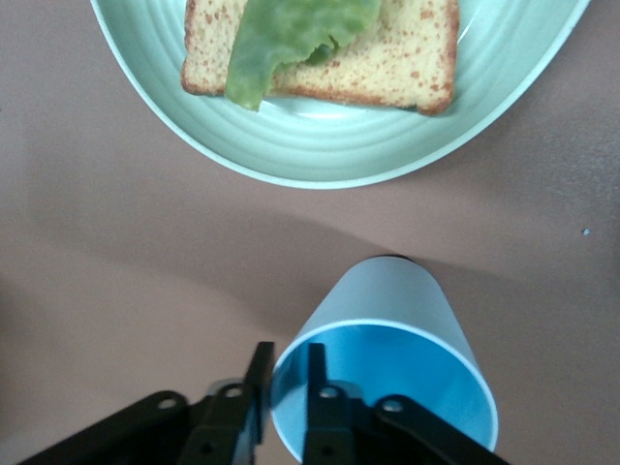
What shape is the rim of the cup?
Round, like a circle
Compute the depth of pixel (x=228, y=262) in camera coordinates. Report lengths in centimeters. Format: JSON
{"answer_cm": 21.7}
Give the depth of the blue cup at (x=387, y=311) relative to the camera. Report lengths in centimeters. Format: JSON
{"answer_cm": 12.1}
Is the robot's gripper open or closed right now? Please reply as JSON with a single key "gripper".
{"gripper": "open"}
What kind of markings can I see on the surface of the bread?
The bread is pale with lots of small brown speckles.
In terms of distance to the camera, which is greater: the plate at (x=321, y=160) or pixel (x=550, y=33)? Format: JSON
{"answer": "plate at (x=321, y=160)"}
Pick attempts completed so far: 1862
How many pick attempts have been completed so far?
1862 pick attempts
